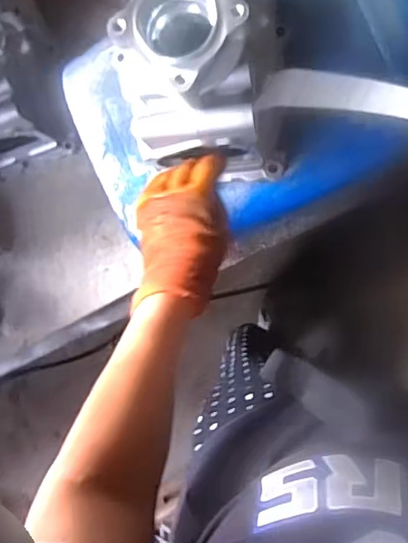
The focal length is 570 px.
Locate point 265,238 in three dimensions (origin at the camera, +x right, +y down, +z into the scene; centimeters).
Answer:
(10.0, -5.0, 89.5)

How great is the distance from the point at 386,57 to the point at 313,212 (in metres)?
0.289

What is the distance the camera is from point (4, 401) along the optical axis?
4.685 ft

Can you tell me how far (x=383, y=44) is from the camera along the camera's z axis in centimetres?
64.0

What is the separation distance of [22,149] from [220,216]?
0.517 m

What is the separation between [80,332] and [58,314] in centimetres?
4.5

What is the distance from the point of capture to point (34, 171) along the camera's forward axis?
0.946 m

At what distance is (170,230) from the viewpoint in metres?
0.518

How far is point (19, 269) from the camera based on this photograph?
3.152ft

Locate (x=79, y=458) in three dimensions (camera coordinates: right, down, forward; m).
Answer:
(-0.082, 0.126, 0.383)

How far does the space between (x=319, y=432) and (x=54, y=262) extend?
656 mm

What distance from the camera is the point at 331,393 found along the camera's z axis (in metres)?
0.404

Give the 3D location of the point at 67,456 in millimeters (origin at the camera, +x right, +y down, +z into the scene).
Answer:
(-91, 126, 386)

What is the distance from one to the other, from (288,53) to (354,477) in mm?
562

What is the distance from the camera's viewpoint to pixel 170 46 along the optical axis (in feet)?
1.779

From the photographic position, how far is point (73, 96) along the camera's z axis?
72.4 cm

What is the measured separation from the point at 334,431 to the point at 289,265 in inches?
34.89

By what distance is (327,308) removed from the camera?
124.1 cm
